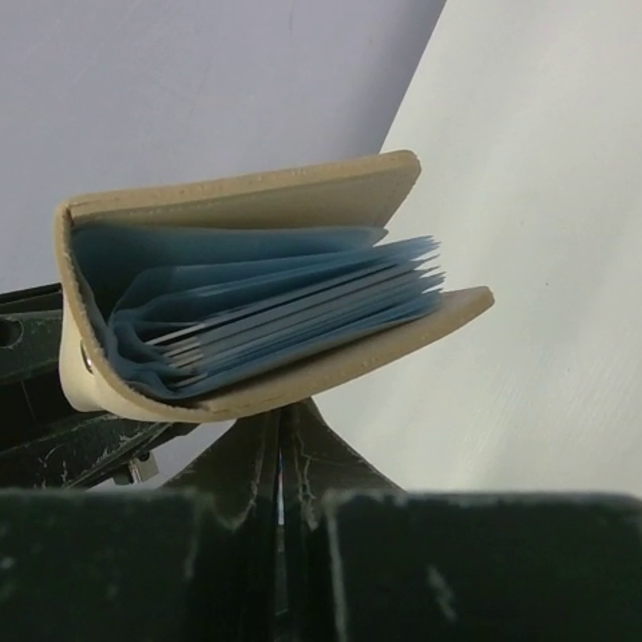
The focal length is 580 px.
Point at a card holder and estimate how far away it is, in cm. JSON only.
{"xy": [245, 294], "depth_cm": 9.7}
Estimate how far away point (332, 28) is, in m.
0.622
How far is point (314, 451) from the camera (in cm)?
9.4
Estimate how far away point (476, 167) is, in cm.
52.5
